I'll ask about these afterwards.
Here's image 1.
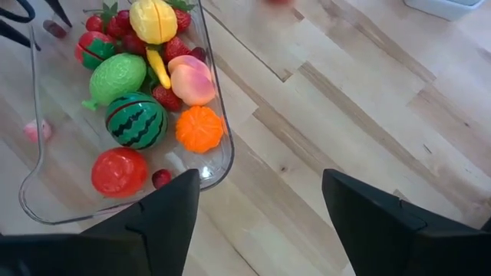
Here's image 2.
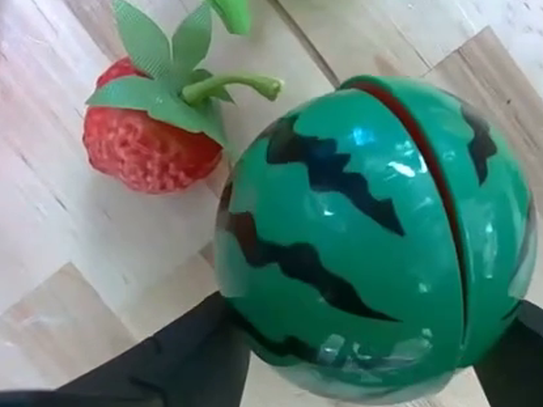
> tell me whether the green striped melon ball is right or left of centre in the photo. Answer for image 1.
left
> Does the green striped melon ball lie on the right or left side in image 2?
right
